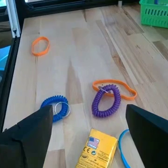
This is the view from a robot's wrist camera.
<question>I'd like to know the vertical offset, gripper frame, from my fingers' line to the yellow box at pixel <96, 149>.
A. down: 8.9 cm B. up: 8.9 cm</question>
<answer>A. down: 8.9 cm</answer>
<question>In this image, how far are the gripper's fingertips from the purple coil at pixel <105, 102>?
A. 56.7 cm B. 28.8 cm C. 14.6 cm D. 7.4 cm</question>
<answer>C. 14.6 cm</answer>
<question>right shift needed to reach the yellow box at pixel <96, 149>?
A. Yes B. No</question>
<answer>A. Yes</answer>
<question>By how much should the gripper move forward to bring its tips level with the yellow box at pixel <96, 149>?
A. 2.7 cm B. 10.8 cm C. 5.5 cm D. 21.5 cm</question>
<answer>C. 5.5 cm</answer>
